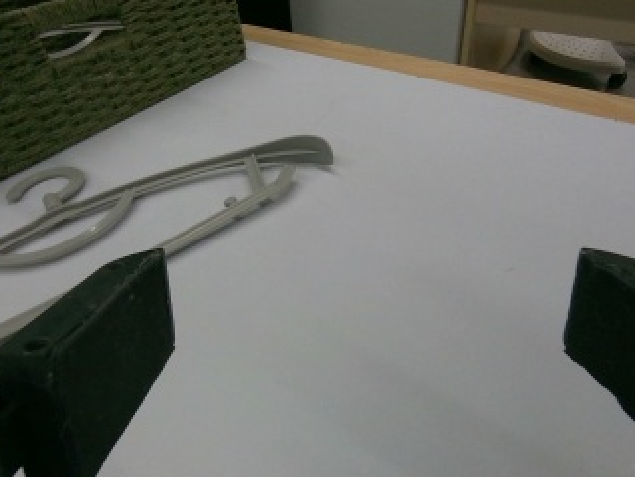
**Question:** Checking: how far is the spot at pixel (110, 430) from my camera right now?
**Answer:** 7.1 cm

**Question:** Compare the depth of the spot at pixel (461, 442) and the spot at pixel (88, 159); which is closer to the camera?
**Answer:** the spot at pixel (461, 442)

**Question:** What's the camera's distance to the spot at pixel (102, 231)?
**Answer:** 32.7 cm

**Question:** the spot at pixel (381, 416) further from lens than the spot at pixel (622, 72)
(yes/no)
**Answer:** no

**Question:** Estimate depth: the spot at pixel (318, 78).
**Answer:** 49.6 cm

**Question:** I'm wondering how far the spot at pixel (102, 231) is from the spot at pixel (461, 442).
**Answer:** 28.1 cm

